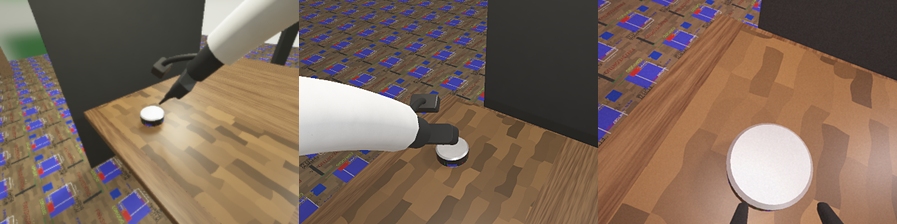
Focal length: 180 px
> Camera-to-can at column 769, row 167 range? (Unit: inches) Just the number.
6.5
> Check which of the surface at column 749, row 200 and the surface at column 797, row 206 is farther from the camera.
surface at column 797, row 206
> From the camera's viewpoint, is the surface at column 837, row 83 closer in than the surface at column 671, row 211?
No
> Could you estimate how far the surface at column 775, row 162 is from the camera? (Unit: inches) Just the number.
6.7
